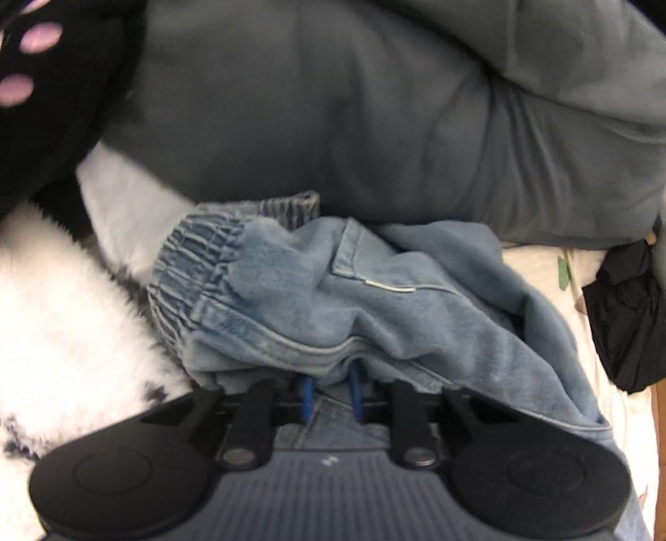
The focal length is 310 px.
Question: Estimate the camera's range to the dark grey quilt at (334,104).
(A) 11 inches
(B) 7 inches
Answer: B

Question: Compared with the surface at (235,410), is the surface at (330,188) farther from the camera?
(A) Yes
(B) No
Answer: A

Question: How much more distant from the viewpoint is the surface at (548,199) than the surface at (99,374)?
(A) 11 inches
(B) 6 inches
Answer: B

